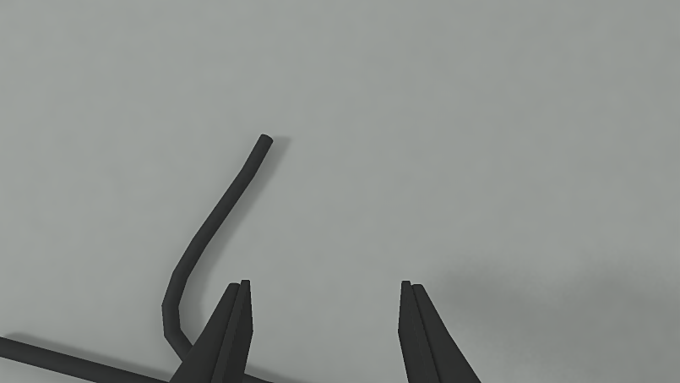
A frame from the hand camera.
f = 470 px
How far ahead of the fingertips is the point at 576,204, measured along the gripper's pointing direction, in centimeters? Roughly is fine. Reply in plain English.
Depth-wise, along the approach, the point at 576,204 lies in front of the fingers by 6 cm.

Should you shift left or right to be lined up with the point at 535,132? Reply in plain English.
To line up with the point at 535,132, the gripper must shift right.

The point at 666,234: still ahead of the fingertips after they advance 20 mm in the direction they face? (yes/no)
Yes

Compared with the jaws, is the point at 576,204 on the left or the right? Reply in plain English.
To center on the point at 576,204, the arm must translate right.

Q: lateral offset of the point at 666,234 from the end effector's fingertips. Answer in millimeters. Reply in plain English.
The horizontal offset in the image from the tool tip to the point at 666,234 is 113 mm right.

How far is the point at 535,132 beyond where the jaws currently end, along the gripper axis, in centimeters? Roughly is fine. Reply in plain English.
Counting only the direction the gripper points, the point at 535,132 is ahead of the jaw tips by 7 cm.

